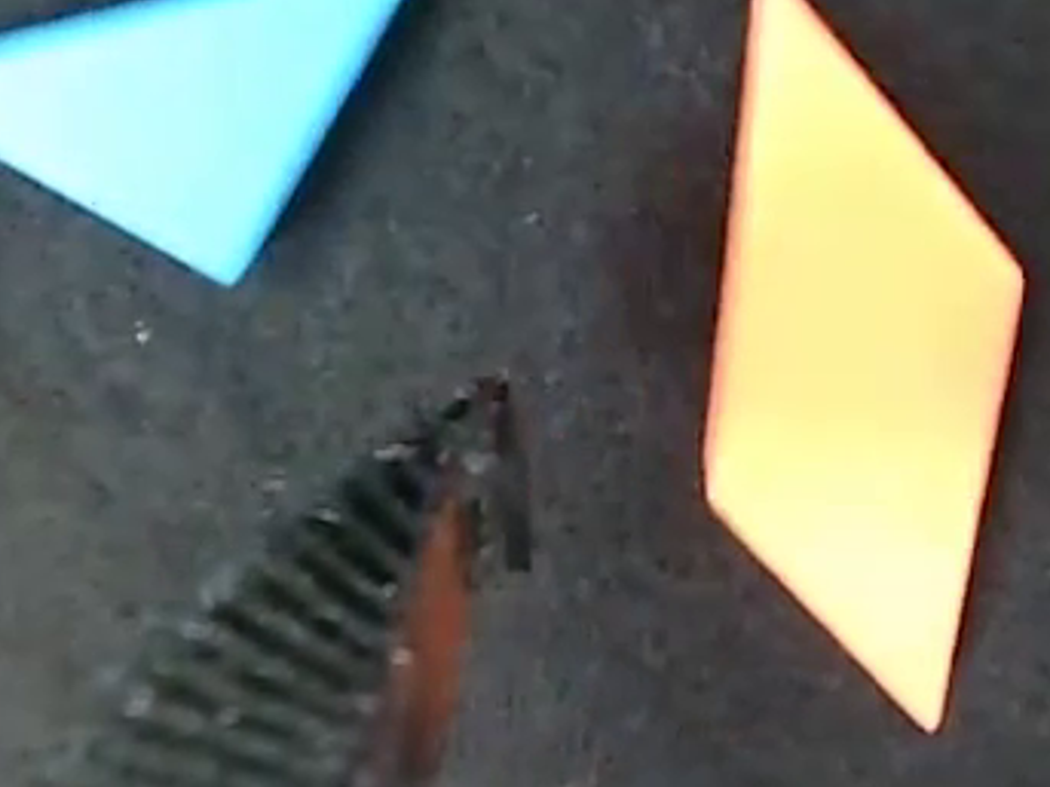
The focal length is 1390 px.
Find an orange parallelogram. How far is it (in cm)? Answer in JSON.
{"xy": [861, 341], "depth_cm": 12.8}
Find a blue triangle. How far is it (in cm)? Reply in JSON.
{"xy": [176, 84], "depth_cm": 11.6}
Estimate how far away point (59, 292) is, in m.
0.132
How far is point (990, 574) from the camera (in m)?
0.141
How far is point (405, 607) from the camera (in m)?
0.099
